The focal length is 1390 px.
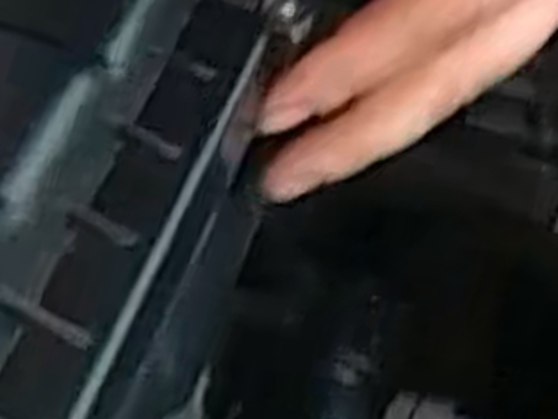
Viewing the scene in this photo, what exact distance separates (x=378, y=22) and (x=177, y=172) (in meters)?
0.063

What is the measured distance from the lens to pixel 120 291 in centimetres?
27.4

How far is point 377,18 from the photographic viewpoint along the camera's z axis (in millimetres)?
320

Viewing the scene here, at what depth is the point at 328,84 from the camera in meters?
0.323

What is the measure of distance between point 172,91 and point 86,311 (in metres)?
0.057

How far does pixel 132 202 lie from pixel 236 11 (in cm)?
5.8

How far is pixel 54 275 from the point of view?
0.275 meters

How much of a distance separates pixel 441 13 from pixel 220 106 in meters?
0.056

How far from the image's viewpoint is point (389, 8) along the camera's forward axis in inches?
12.59

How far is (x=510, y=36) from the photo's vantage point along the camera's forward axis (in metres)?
0.334

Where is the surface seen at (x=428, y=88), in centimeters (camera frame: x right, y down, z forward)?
(3.6, -2.9, 33.5)

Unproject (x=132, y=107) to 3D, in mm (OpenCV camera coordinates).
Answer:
(-30, -21, 300)

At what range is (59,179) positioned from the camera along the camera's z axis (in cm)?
28.1

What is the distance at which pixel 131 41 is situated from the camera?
0.993 feet

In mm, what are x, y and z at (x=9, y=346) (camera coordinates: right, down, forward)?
(-49, 25, 263)

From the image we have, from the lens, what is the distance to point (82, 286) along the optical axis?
273 millimetres
